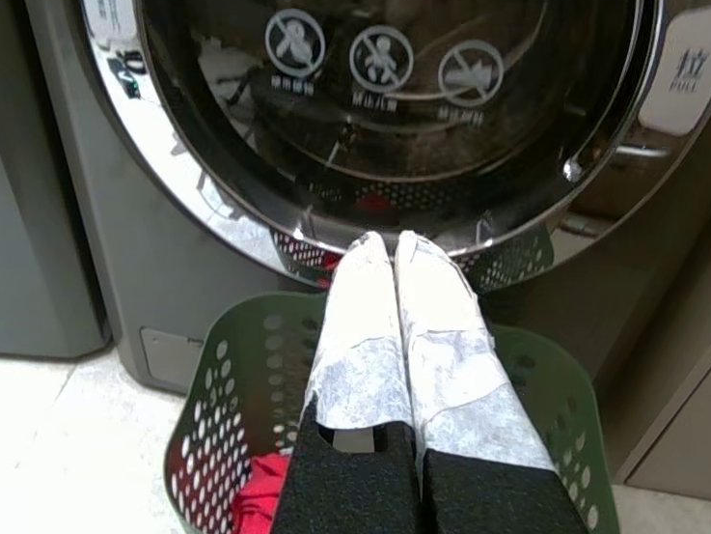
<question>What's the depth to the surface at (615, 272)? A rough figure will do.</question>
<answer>About 66 cm.</answer>
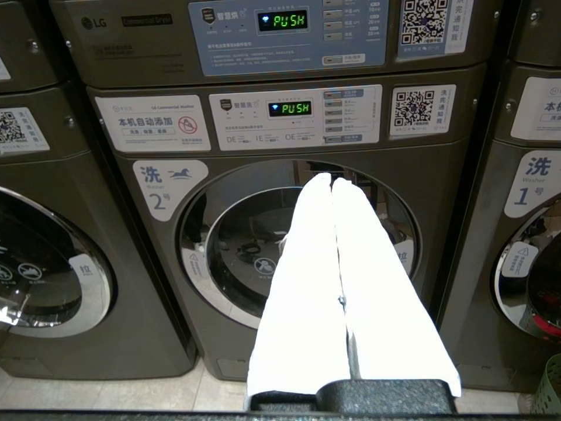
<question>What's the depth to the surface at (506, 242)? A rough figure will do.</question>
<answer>About 77 cm.</answer>
